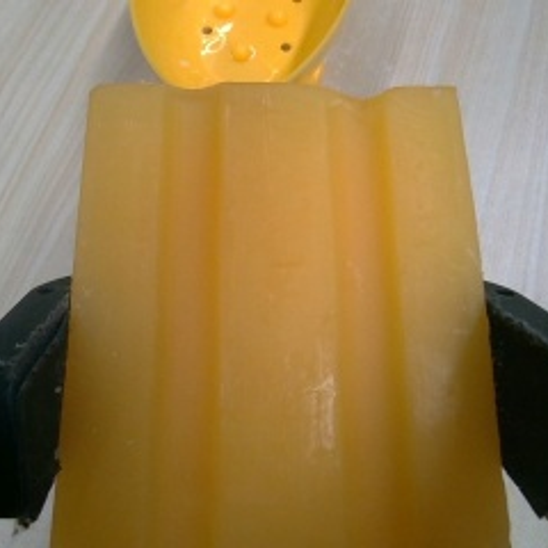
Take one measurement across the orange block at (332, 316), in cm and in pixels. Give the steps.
Real span ≈ 6.7 cm
Edge pixels: (71, 316), (485, 316)
Span in pixels = 485 - 71 = 414 px
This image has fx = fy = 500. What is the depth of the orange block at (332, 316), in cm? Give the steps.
Distance = focal length * real span / span in pixels = 500 * 6.7 / 414 = 8.1 cm
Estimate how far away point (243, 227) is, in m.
0.082
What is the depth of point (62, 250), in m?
0.197
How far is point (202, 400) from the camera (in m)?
0.076
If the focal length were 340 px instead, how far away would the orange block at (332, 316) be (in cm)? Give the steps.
Distance = focal length * real span / span in pixels = 340 * 6.7 / 414 = 5.5 cm
